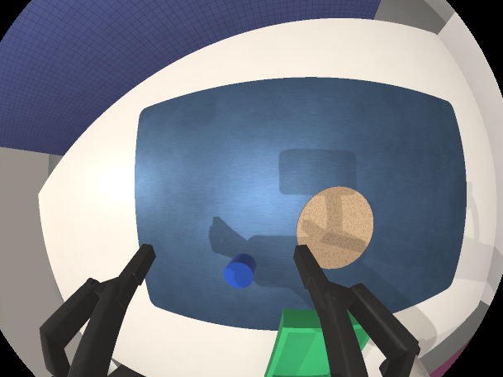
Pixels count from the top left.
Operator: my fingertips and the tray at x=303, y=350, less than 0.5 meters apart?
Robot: Yes.
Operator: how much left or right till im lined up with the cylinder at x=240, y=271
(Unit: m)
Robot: Roughly 0.013 meters to the right.
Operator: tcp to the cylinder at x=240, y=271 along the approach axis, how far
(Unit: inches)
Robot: 1.6 inches ahead.
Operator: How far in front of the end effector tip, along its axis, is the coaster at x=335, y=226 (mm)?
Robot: Roughly 52 millimeters ahead of the tips.
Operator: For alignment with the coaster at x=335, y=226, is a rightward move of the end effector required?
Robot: Yes.
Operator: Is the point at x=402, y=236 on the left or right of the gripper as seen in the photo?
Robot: Confirmed: right.
